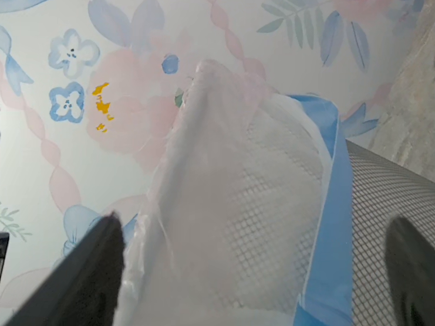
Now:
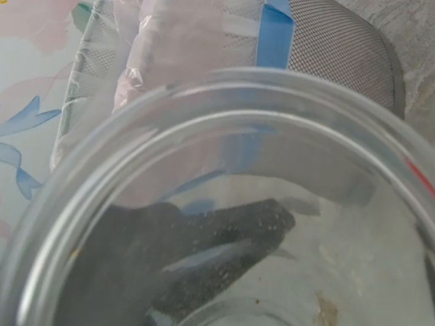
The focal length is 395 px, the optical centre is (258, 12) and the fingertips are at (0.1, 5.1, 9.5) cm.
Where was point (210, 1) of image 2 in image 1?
[210, 294]
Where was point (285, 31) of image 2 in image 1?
out of view
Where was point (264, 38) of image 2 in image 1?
out of view
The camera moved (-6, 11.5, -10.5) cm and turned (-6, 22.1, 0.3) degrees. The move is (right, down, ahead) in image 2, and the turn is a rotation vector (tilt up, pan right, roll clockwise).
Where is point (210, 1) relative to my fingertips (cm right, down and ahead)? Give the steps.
Same point in image 1: (210, 294)
Lens distortion: small
With the camera's turn undone = (210, 294) rotated by (6, -22.1, -0.3) degrees = (50, 267)
Disparity in y = 267 - 1 = 266 px
Pixels from centre = 267 - 12 = 255 px
Depth = (focal length * move down - pixels from centre * move ahead) / disparity = (395 * 11.5 - 255 * (-10.5)) / 266 = (4542.5 - (-2677.5)) / 266 = 7220 / 266 = 27.1 cm
Right of the camera = (x - centre x) * depth / focal length = (210 - 258) * 27.1 / 395 = -3.3 cm
Down from the camera = (y - centre y) * depth / focal length = (1 - 12) * 27.1 / 395 = -0.8 cm
From the fingertips = (right, down, depth) - fingertips = (-3.3, -0.8, 27.1) - (0.1, 5.1, 9.5) = (-3.4, -5.9, 17.6) cm
Is that point where the fingertips would close? no
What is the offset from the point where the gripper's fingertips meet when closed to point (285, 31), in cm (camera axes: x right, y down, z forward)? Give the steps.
Same point in image 1: out of view, so can't triangulate
Depth by eye: about 29.9 cm
Right of the camera = (x - centre x) * depth / focal length = (285 - 258) * 29.9 / 395 = 2.0 cm
Down from the camera = (y - centre y) * depth / focal length = (31 - 12) * 29.9 / 395 = 1.4 cm
From the fingertips = (right, down, depth) - fingertips = (2.0, 1.4, 29.9) - (0.1, 5.1, 9.5) = (1.9, -3.7, 20.4) cm
Is that point where the fingertips would close? no
